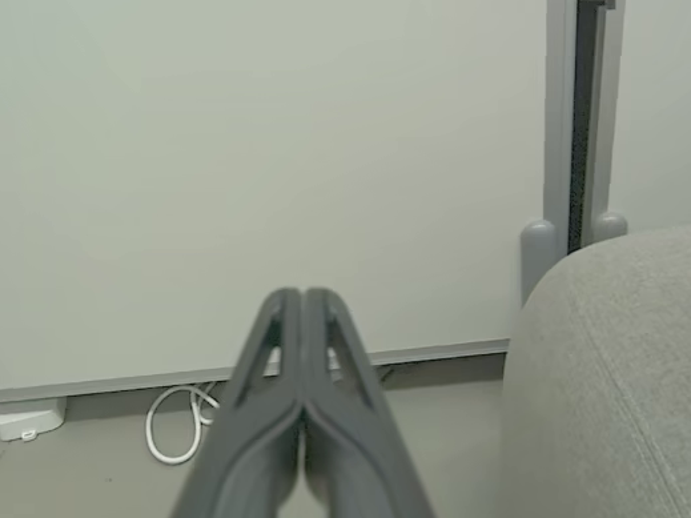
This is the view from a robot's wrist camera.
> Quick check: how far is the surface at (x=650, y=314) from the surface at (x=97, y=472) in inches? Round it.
28 inches
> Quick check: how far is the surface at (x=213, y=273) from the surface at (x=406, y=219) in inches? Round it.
10 inches
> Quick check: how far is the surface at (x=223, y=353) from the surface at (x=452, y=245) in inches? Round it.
13 inches
